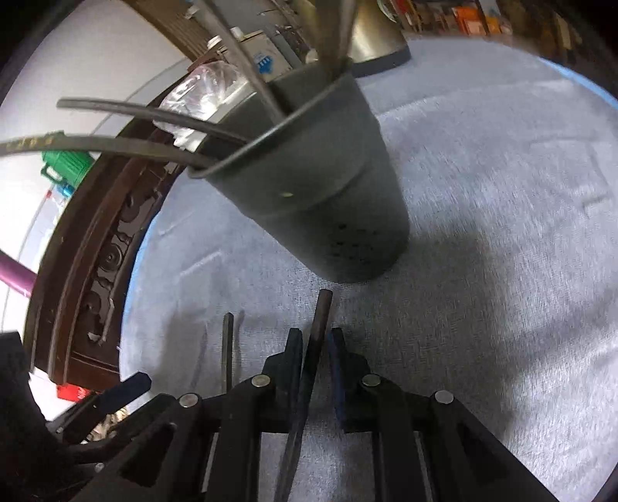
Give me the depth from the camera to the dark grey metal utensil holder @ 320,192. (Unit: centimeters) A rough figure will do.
8cm
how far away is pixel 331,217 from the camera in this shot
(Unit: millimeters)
87mm
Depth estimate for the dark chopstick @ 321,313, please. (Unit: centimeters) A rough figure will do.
13cm
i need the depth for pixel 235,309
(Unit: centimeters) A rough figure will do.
18cm
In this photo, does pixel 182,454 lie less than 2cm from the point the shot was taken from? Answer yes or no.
no
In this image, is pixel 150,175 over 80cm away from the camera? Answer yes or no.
no
